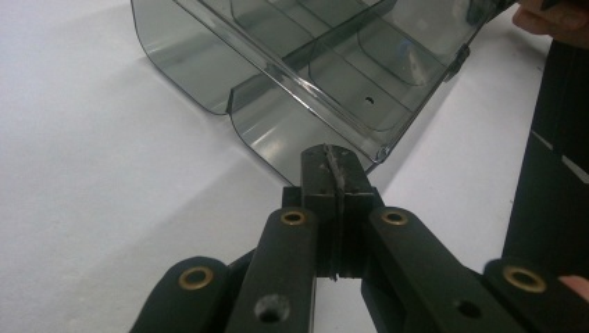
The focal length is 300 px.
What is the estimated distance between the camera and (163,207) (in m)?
0.114

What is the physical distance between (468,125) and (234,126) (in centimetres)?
16.1

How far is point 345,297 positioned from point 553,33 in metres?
0.323

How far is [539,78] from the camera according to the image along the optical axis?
0.911ft

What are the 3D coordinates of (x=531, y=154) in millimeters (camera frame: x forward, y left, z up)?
(211, -167, 8)

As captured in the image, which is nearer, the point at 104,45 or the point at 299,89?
the point at 299,89

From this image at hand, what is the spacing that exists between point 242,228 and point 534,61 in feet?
1.105

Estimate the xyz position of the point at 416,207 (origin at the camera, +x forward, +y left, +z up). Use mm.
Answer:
(153, -62, -21)

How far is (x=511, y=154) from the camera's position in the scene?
202 mm

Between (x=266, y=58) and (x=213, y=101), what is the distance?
0.147 feet

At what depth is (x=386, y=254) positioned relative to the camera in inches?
2.44

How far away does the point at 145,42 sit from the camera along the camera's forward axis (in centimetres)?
14.4

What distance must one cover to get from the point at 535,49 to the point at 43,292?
16.85 inches

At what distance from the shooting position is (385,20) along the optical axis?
0.804 ft

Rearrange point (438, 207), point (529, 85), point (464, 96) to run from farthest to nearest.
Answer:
point (529, 85)
point (464, 96)
point (438, 207)

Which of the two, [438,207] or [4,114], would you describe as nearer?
[4,114]

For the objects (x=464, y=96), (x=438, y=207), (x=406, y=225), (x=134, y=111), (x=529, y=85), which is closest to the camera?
(x=406, y=225)

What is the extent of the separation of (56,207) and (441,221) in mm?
165

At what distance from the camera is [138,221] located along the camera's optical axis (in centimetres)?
10.9

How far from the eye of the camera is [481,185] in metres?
0.176

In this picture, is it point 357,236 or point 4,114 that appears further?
point 4,114

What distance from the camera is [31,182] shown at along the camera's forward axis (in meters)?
0.104

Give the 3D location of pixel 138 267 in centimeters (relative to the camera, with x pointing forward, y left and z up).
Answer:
(10.1, 5.3, -3.4)
